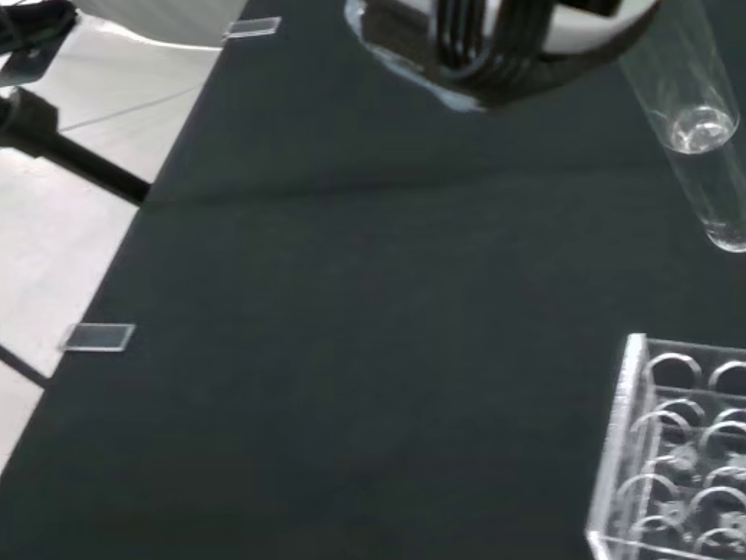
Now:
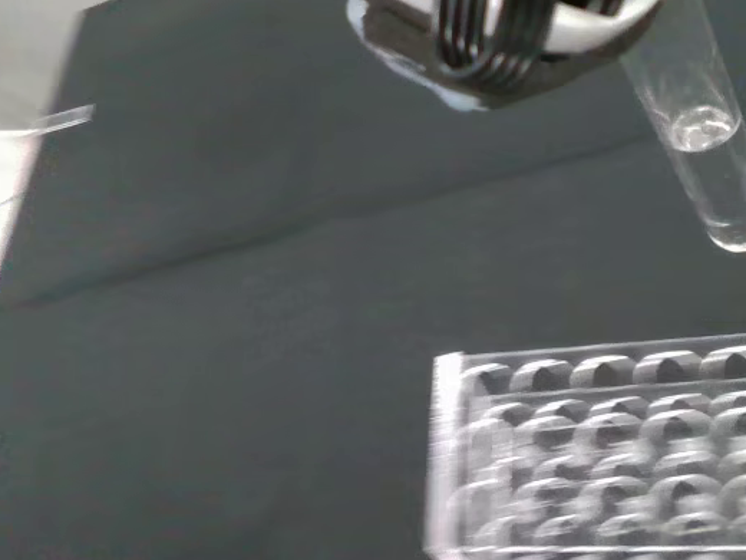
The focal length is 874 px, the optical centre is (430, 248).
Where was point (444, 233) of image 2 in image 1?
[620, 209]
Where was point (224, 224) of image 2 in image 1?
[388, 160]
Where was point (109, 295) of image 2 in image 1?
[265, 209]
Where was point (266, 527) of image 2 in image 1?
[391, 470]
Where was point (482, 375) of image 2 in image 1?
[658, 363]
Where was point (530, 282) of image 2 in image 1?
[710, 277]
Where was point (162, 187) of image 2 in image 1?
[331, 112]
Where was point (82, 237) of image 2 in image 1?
[246, 148]
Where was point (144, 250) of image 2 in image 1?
[305, 171]
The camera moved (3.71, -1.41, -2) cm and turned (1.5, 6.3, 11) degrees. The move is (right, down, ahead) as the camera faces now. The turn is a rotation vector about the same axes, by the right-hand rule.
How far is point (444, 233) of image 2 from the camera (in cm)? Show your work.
Match in image 1: (620, 209)
Lens distortion: small
Corrected for the turn = (620, 209) rotated by (-1.5, -6.3, -11) degrees = (513, 206)
Disparity in x = 513 - 444 = 69 px
Pixels from centre = 513 - 430 = 83 px
Depth = (focal length * move right - pixels from centre * move ahead) / disparity = (874 * 3.71 - 83 * (-2)) / 69 = (3242.54 - (-166)) / 69 = 3408.54 / 69 = 49.4 cm
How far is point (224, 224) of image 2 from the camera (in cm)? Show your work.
Match in image 1: (388, 160)
Lens distortion: small
Corrected for the turn = (388, 160) rotated by (-1.5, -6.3, -11) degrees = (277, 201)
Disparity in x = 277 - 224 = 53 px
Pixels from centre = 277 - 430 = -153 px
Depth = (focal length * move right - pixels from centre * move ahead) / disparity = (874 * 3.71 - (-153) * (-2)) / 53 = (3242.54 - 306) / 53 = 2936.54 / 53 = 55.4 cm
